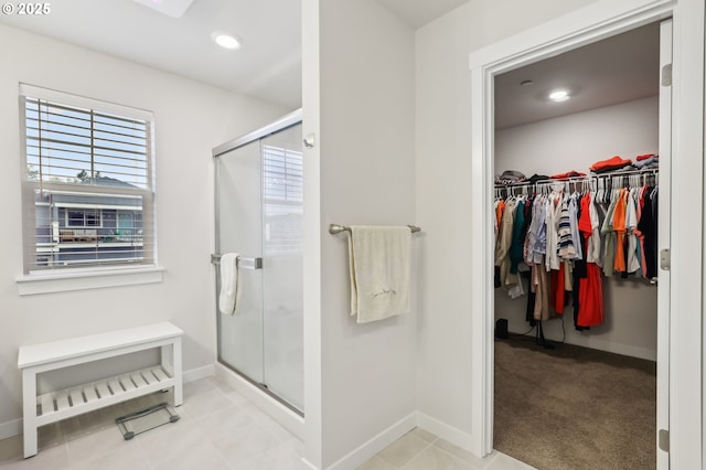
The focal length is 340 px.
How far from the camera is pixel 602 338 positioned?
3412 millimetres

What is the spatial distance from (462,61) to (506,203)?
2.07 meters

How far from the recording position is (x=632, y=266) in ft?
9.16

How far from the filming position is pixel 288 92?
2.95m

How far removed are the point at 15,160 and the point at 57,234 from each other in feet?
1.58

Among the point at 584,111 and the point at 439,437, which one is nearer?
the point at 439,437

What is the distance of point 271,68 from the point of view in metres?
2.55

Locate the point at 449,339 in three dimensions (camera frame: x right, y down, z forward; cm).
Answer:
(56, 60, 194)

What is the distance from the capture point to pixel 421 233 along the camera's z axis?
2064 mm

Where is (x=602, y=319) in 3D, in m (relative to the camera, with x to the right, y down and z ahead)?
(2.46, 0.83, 3.32)

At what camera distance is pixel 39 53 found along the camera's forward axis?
6.84 feet

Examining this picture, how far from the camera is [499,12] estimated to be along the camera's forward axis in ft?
5.64

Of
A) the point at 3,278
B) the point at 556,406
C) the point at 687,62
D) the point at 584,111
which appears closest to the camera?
the point at 687,62

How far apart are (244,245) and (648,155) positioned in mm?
3585

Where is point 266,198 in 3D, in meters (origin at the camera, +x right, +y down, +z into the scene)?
(-0.58, -0.25, 2.28)

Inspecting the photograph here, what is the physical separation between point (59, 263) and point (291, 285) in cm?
153

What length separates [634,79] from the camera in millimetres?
2766

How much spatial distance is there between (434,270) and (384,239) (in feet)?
1.42

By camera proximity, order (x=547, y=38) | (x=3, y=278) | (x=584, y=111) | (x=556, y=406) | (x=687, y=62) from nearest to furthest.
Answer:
(x=687, y=62), (x=547, y=38), (x=3, y=278), (x=556, y=406), (x=584, y=111)

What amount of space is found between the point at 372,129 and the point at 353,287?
0.85 meters

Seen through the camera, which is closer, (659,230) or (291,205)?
(659,230)

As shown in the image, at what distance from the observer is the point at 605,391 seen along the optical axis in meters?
2.55

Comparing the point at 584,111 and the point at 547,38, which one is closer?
the point at 547,38
